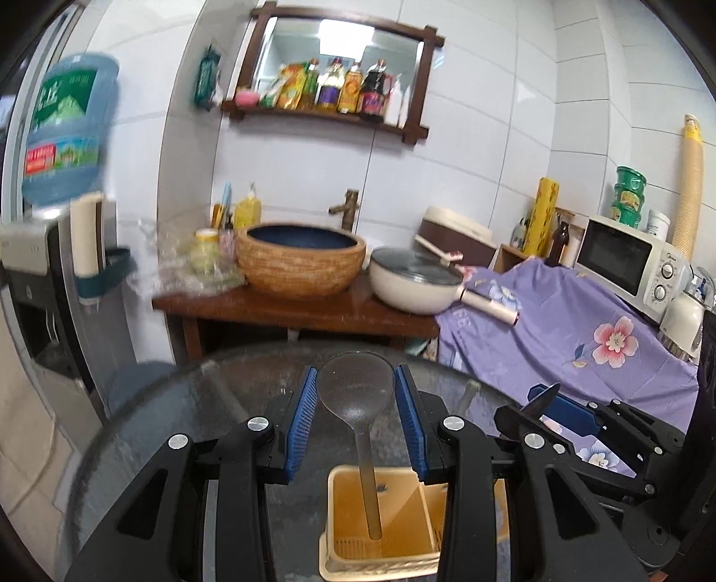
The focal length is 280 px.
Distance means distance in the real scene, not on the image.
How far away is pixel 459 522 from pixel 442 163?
1.150 m

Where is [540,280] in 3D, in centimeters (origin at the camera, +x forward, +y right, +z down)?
(87.0, 68.8, -7.9)

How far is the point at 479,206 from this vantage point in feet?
3.501

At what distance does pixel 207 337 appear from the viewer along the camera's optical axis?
28.31 inches

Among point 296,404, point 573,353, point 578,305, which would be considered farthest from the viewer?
point 578,305

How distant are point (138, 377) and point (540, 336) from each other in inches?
47.48

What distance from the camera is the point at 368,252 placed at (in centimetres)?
106.4

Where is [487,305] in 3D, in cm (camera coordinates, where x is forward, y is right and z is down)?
(69.5, 35.7, 1.1)

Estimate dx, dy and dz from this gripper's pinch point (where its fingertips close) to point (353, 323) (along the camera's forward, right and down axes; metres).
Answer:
(0.547, -0.010, 0.019)

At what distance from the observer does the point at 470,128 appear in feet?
2.981

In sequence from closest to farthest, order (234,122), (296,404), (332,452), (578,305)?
1. (296,404)
2. (332,452)
3. (578,305)
4. (234,122)

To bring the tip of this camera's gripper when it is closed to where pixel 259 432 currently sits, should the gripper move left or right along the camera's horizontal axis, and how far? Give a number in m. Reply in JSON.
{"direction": "left", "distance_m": 0.029}

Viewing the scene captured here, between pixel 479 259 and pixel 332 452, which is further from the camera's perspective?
pixel 479 259

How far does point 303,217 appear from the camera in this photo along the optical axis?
996 mm

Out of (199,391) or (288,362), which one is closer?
(199,391)

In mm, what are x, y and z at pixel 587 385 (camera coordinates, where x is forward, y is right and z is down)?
(529, 629, 232)

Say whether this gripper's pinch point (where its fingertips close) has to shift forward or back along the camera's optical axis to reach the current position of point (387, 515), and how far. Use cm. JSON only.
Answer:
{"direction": "forward", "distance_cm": 5.1}

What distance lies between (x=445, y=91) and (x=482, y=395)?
109.6 cm

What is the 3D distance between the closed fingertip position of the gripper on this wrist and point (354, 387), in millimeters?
8

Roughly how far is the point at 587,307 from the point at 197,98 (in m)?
1.341

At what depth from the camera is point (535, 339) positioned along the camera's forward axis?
65.9 centimetres

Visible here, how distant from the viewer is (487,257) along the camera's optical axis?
91.8cm

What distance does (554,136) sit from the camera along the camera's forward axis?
0.916m

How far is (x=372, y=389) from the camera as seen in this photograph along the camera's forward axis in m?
0.130

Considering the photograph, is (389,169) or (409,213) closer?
(389,169)

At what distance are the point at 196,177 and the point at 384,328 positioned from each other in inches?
30.25

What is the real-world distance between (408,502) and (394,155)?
1.051 meters
